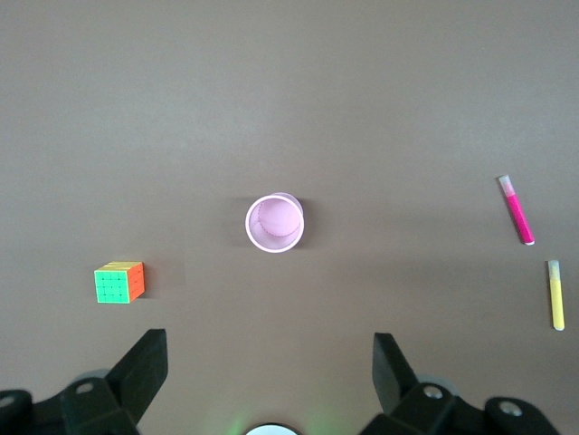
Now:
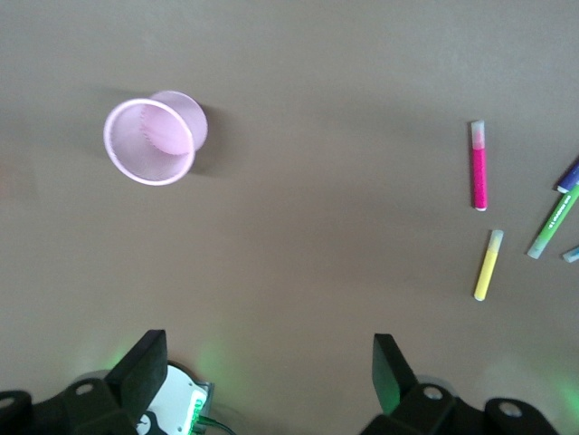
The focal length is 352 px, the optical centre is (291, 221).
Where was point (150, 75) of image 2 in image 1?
[264, 185]
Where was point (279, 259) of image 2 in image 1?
[368, 311]
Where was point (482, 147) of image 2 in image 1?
[513, 193]
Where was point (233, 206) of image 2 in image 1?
[327, 270]
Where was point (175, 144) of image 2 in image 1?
[284, 227]
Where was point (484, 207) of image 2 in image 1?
[532, 242]
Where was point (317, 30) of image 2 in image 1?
[370, 138]
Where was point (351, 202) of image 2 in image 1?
[419, 254]
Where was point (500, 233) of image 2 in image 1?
[556, 262]
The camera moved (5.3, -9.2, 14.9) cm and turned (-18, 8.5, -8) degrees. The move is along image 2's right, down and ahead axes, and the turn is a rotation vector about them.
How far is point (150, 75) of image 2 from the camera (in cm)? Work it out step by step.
Same point in image 1: (264, 185)
Lens distortion: small
Without the rotation = (264, 185) rotated by (18, -8.5, 8) degrees = (220, 55)
Disparity in x = 220 - 150 = 70 px
Pixels from centre = 220 - 291 = -71 px
Depth = (focal length · move right - pixels from centre · move ahead) / disparity = (352 · 5.3 - (-71) · 14.9) / 70 = (1865.6 - (-1057.9)) / 70 = 2923.5 / 70 = 41.8 cm
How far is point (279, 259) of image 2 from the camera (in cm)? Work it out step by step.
Same point in image 1: (368, 311)
Lens distortion: small
Without the rotation = (368, 311) rotated by (18, -8.5, 8) degrees = (308, 204)
Disparity in y = 204 - 259 = -55 px
Pixels from centre = 204 - 221 = -17 px
Depth = (focal length · move down - pixels from centre · move ahead) / disparity = (352 · (-9.2) - (-17) · 14.9) / (-55) = (-3238.4 - (-253.3)) / (-55) = -2985.1 / (-55) = 54.3 cm
